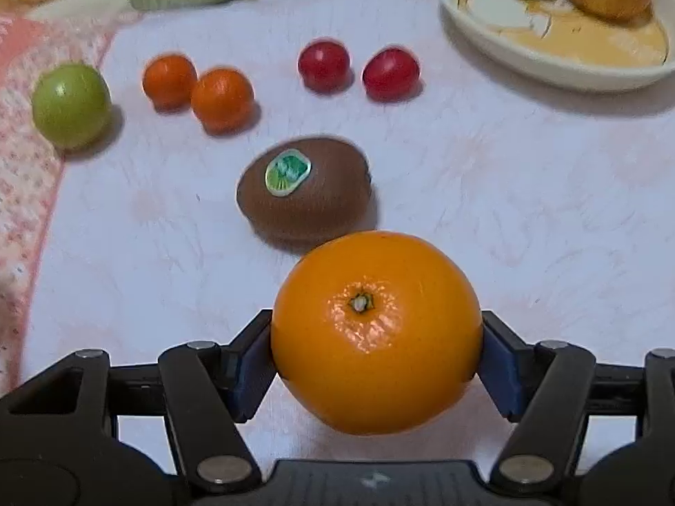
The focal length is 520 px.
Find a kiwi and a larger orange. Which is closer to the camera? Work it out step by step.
Kiwi: pixel (303, 193), depth ≈ 21.9 cm
Larger orange: pixel (375, 327), depth ≈ 10.8 cm
Compare the depths: 10.8 < 21.9
Closer: larger orange
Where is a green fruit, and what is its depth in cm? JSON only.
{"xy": [73, 109], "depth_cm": 26.9}
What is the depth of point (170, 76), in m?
0.295
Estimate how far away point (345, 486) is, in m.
0.055
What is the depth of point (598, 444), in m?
0.169
